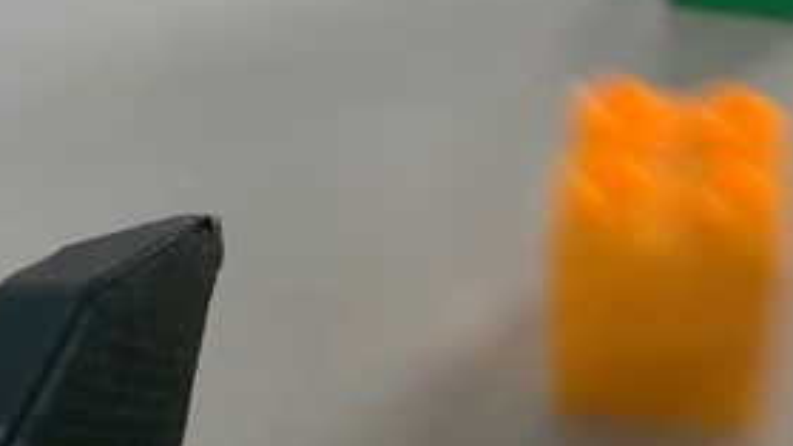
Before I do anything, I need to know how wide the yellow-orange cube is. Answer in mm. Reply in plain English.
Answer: Maybe 31 mm.
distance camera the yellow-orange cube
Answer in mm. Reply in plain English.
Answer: That's 151 mm.
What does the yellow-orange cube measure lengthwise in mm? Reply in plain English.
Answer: Around 48 mm, longest side.
